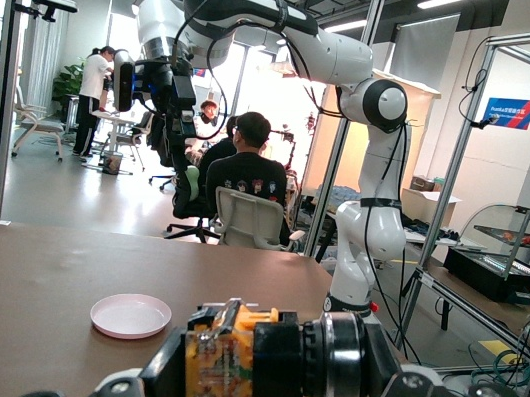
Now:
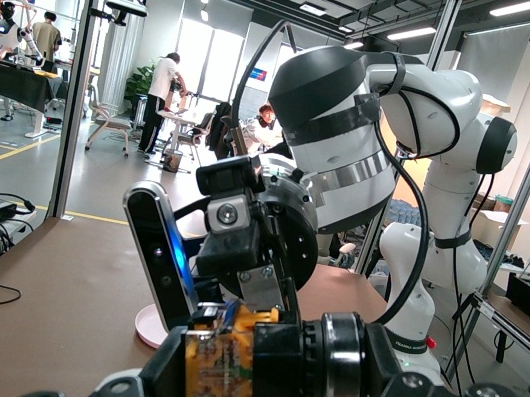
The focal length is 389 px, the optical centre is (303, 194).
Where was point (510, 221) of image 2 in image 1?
[442, 198]
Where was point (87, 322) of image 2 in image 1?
[40, 320]
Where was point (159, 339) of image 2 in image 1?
[117, 328]
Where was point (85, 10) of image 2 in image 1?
[8, 5]
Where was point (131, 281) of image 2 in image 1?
[82, 279]
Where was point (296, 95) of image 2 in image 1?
moved
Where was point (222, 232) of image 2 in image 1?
moved
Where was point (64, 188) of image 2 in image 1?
out of view
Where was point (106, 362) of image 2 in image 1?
[64, 354]
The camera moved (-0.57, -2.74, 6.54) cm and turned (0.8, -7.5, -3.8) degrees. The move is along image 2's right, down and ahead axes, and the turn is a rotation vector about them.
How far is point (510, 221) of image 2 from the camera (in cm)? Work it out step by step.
Same point in image 1: (442, 198)
Lens distortion: small
With the camera's turn undone = (442, 198) rotated by (-0.8, 7.5, 3.8) degrees = (502, 215)
Disparity in x = 502 − 510 = -8 px, too small to triangulate
Depth by eye ≈ 183.4 cm
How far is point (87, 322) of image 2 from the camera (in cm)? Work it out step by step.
Same point in image 1: (40, 320)
Lens distortion: small
With the camera's turn undone = (40, 320) rotated by (-0.8, 7.5, 3.8) degrees = (100, 301)
Disparity in y = 301 − 322 = -21 px
Pixels from centre = 301 − 194 = 107 px
Depth = (focal length × move down − pixels from centre × move ahead) ÷ disparity = (389 × (-2.74) − 107 × 6.54) ÷ (-21) = (-1065.86 − 699.78) ÷ (-21) = -1765.64 ÷ (-21) = 84.1 cm
